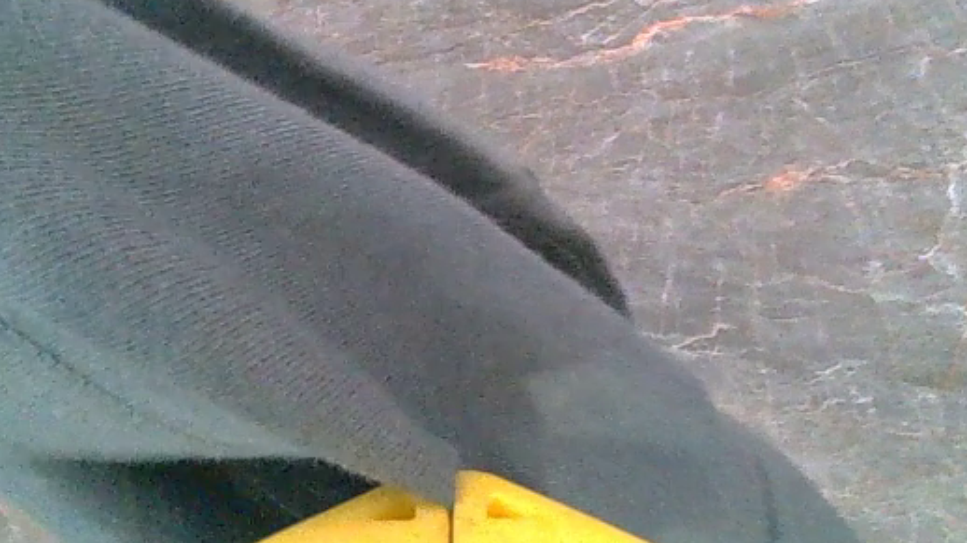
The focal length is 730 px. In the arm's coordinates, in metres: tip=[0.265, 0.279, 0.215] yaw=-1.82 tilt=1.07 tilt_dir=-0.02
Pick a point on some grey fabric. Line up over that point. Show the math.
Grey fabric: pixel (159, 236)
Where the gripper would land: (458, 509)
Offset right in the picture ≈ -0.019 m
Offset up in the picture ≈ 0.021 m
Picture right, in the arm's axes = (cos(yaw), sin(yaw)) = (cos(-1.82), sin(-1.82)) = (-0.247, -0.969)
Picture up, in the arm's axes = (-sin(yaw), cos(yaw)) = (0.969, -0.247)
Move = offset right × picture right + offset up × picture up = -0.019 × (-0.247, -0.969) + 0.021 × (0.969, -0.247) = (0.025, 0.013) m
Target = tip + move = (0.265, 0.279) + (0.025, 0.013) = (0.290, 0.292) m
Distance to move = √(0.025² + 0.013²) = 0.028 m
Lined up already (within 0.02 m)? 0.028 ≥ 0.02, so no
